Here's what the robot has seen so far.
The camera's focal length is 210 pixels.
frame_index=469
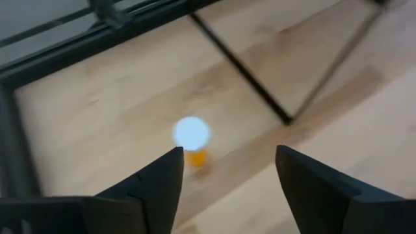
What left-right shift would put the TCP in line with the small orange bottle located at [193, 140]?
2.2 centimetres to the left, approximately.
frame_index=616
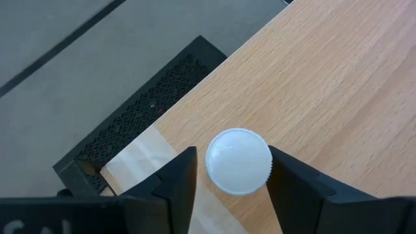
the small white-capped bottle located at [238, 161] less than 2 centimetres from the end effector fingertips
No
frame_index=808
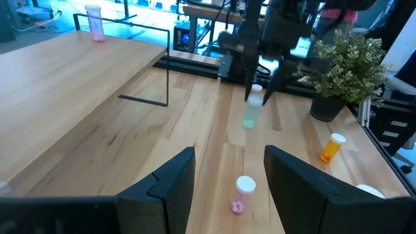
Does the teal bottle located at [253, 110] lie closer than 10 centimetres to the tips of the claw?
No
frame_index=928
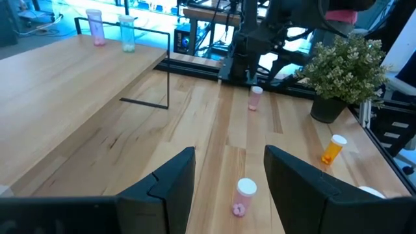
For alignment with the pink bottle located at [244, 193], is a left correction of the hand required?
No
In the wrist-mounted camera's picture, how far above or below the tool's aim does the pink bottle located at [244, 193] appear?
A correction of 13.5 centimetres down.
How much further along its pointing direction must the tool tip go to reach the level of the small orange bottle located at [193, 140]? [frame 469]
The small orange bottle located at [193, 140] is 4.0 centimetres ahead.
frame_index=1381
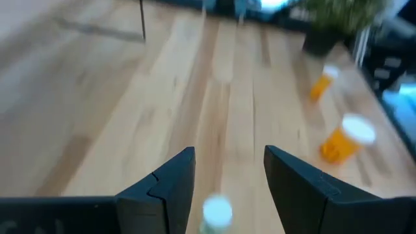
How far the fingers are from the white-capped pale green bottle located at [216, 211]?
About 9.9 centimetres from the white-capped pale green bottle located at [216, 211].
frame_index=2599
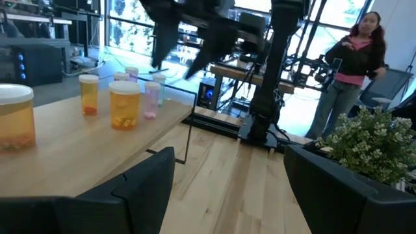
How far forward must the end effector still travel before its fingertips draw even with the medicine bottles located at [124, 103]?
About 19.3 centimetres.
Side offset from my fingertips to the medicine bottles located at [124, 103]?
For the medicine bottles located at [124, 103]: 13.2 centimetres to the left.
